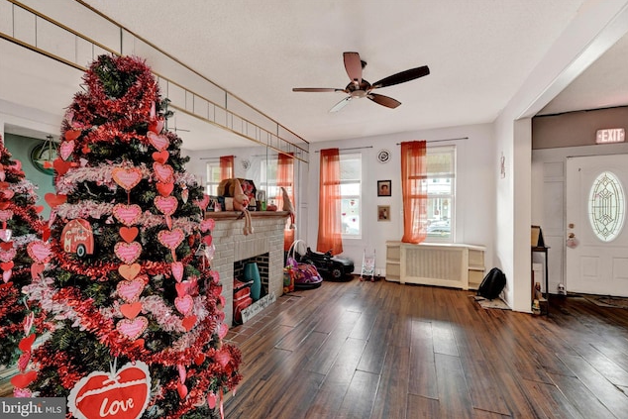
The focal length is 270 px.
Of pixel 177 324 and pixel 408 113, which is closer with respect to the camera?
pixel 177 324

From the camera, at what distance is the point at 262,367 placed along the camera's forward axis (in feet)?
7.02

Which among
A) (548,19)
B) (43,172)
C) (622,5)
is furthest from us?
(43,172)

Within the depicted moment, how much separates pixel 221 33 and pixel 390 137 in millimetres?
3657

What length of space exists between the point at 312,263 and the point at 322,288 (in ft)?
1.97

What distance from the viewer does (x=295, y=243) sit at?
16.7 feet

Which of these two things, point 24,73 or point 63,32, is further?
point 24,73

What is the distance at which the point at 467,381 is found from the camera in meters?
1.98

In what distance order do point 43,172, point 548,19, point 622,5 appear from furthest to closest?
1. point 43,172
2. point 548,19
3. point 622,5

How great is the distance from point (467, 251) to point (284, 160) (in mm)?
3822

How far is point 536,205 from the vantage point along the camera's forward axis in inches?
162

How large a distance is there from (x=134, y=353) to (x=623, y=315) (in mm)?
4997

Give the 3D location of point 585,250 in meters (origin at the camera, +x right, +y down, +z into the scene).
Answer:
(3.98, 0.59, 3.92)

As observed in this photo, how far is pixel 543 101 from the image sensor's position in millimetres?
2749

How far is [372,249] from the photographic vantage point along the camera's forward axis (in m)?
5.22

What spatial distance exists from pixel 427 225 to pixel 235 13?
4.18 meters

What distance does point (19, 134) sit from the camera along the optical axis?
362 centimetres

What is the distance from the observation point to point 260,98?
3.45 m

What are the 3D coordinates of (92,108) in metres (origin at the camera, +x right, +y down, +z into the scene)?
(-0.91, -0.42, 1.10)

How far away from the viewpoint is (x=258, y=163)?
6.07m

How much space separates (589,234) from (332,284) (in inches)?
153

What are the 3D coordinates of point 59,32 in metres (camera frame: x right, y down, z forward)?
(-2.06, -1.44, 2.17)
